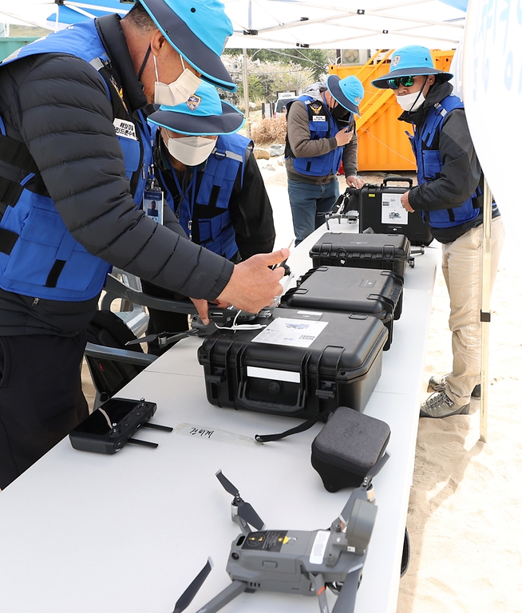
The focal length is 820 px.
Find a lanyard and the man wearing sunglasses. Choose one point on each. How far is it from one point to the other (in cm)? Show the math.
Lanyard: at (186, 198), depth: about 297.0 cm
Man wearing sunglasses: at (445, 211), depth: about 324.4 cm
Gap across the image: about 100.3 cm
Depth gap = 324.4 - 297.0 = 27.4 cm
Straight-line distance = sqrt(gap across the image^2 + depth gap^2) = sqrt(100.3^2 + 27.4^2) = 104.0 cm
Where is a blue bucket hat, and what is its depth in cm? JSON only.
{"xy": [199, 115], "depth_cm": 272.4}
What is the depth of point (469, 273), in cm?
331.4
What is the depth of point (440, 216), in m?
3.27
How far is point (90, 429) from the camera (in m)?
2.11
